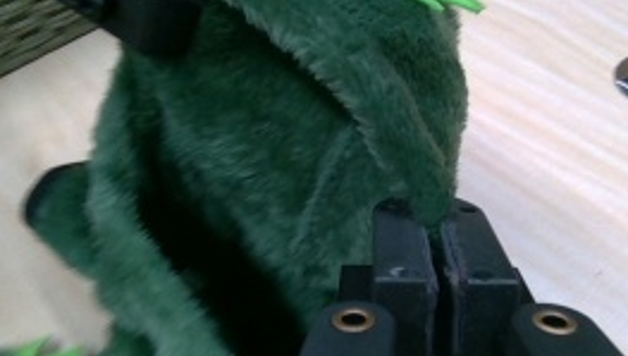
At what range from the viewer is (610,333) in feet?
0.636

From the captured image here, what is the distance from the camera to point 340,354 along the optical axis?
0.201ft

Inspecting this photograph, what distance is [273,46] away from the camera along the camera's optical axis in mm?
131

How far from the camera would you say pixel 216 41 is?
13.9 centimetres

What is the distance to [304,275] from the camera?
12.9cm

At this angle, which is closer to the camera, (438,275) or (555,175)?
(438,275)

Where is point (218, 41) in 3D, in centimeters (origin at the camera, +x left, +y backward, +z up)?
(2.4, -13.9, 3.5)

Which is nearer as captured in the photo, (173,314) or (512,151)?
(173,314)

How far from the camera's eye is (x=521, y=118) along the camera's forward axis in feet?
0.884

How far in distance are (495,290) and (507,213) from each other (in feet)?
0.579

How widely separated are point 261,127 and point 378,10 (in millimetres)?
53

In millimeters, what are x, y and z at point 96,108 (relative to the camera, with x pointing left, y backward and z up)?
(125, -320, 40)

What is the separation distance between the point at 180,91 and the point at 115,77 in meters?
0.023

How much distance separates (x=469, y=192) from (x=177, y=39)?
159 mm

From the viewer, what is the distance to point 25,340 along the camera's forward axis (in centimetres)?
23.3

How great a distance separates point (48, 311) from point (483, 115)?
0.757ft

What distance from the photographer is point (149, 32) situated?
0.136 metres

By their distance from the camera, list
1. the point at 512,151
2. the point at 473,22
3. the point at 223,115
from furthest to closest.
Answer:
the point at 473,22
the point at 512,151
the point at 223,115

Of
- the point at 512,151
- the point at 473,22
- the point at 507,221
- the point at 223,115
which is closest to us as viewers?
the point at 223,115

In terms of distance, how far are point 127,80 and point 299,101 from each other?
6.1 centimetres

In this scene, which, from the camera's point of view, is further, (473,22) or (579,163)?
(473,22)

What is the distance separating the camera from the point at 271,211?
0.131m

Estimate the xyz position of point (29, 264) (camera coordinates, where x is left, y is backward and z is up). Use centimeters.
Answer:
(13.2, -25.8, -4.1)
